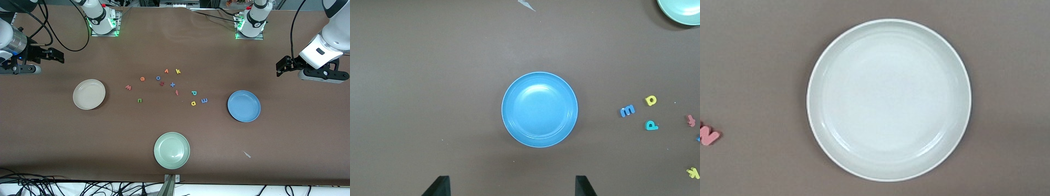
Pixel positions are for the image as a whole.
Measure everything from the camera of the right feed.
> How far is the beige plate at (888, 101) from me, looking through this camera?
Roughly 537 mm
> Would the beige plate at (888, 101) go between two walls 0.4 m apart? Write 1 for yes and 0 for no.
1
